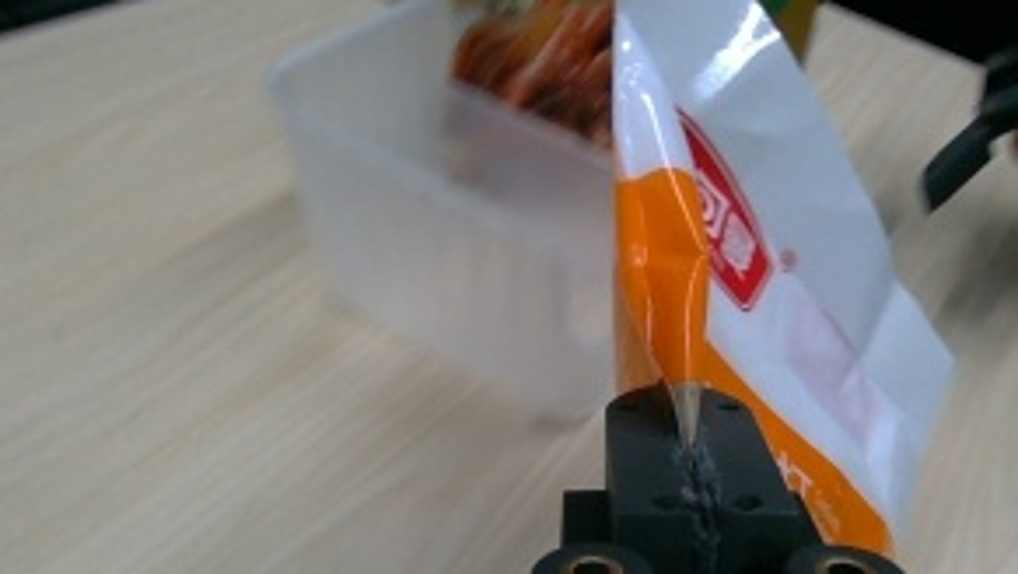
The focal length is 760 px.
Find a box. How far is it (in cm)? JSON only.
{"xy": [460, 197], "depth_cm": 21.9}
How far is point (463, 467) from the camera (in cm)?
27.1
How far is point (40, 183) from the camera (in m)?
0.328
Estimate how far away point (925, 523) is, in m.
0.287
